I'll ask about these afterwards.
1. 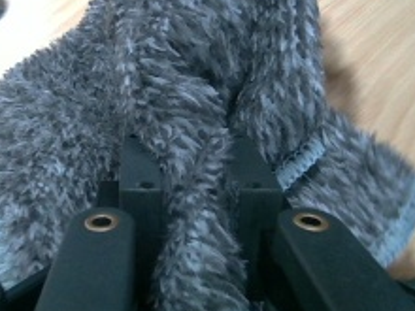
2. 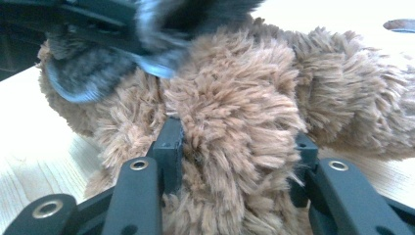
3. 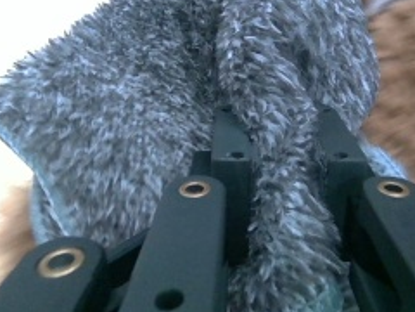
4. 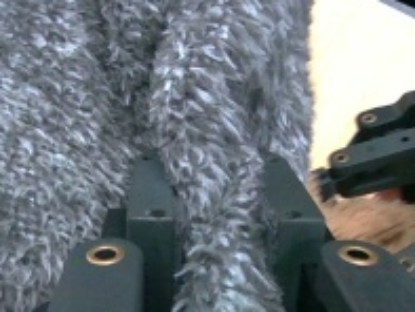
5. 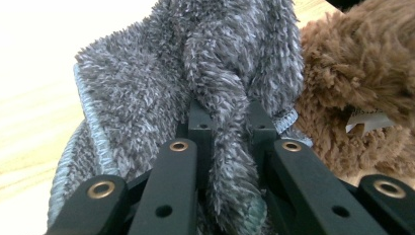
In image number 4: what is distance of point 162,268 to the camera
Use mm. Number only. 83
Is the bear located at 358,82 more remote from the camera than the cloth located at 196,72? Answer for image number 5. Yes.
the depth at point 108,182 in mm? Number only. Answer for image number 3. 115
